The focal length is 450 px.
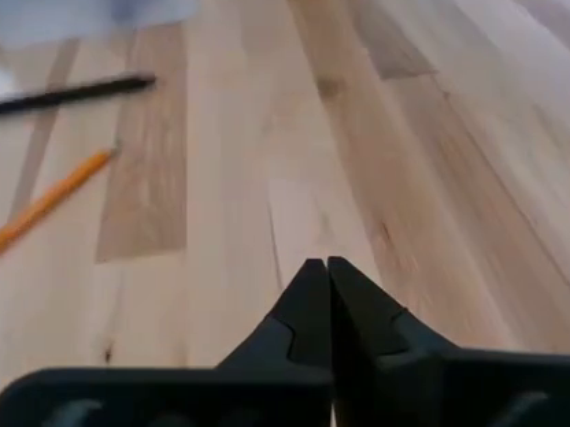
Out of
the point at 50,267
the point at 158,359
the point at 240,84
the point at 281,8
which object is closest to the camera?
the point at 158,359

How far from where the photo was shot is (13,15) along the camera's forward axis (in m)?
0.353

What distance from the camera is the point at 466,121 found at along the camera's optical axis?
10.61 inches

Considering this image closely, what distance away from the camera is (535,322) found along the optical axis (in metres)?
0.186

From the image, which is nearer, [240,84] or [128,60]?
[240,84]

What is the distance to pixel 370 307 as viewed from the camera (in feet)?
0.255

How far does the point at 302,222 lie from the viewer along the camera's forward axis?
0.228 m

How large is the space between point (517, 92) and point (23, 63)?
368 mm

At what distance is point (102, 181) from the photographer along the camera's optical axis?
257mm

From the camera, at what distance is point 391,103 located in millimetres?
285

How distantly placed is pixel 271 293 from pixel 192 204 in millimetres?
71

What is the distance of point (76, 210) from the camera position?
0.797ft

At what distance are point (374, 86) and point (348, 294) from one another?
0.241 m

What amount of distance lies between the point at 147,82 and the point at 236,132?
0.298ft

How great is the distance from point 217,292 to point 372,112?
0.151m

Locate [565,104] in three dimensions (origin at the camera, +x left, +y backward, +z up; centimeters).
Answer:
(-17.0, -27.2, 6.6)

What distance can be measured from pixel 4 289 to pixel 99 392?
0.716 feet

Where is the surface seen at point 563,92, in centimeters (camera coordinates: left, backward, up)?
(-17.4, -28.0, 7.6)

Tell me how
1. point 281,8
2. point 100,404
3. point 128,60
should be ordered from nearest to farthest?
point 100,404, point 128,60, point 281,8

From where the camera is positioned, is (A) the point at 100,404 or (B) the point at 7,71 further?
(B) the point at 7,71

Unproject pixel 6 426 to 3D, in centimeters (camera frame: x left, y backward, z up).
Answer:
(2.2, -3.4, -1.7)

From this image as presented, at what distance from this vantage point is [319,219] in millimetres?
228

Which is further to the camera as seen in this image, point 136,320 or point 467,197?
point 467,197
